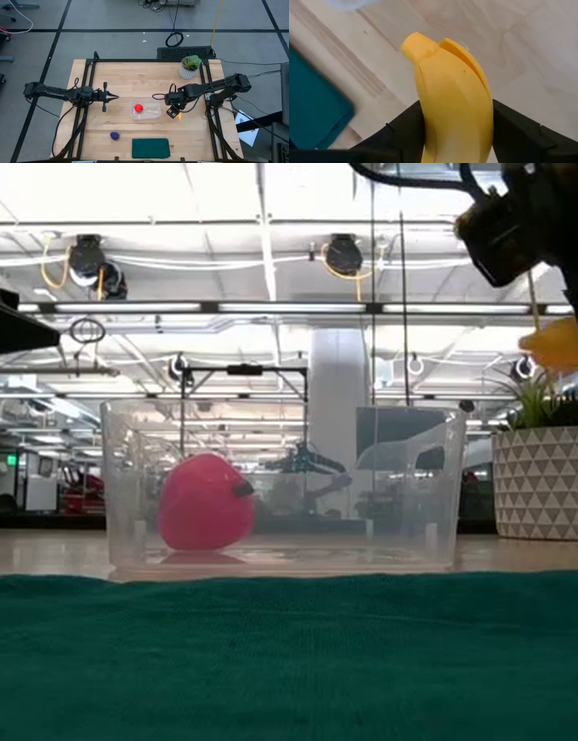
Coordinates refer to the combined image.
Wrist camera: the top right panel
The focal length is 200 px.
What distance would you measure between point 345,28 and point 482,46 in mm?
166

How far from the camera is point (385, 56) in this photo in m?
0.24

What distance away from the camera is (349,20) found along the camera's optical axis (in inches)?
9.31

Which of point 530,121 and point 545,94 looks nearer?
point 530,121

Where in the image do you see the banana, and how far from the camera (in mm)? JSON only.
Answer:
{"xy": [453, 123], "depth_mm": 84}

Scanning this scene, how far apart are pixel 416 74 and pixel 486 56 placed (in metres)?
0.15

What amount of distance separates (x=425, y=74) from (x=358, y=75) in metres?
0.20

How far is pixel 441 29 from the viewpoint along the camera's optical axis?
217 millimetres

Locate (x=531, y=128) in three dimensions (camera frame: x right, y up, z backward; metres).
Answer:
(0.035, -0.017, -0.071)

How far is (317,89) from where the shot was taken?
26.5 centimetres

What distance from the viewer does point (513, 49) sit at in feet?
0.69

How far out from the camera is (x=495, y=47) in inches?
8.34

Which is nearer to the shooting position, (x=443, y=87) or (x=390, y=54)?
(x=443, y=87)

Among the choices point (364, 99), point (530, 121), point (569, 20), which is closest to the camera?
point (530, 121)

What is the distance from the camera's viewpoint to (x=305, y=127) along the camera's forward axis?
289 millimetres

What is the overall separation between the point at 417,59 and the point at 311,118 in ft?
0.87

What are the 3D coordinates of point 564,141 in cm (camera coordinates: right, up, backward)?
(4.1, -1.9, -6.2)

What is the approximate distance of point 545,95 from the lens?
21.9cm
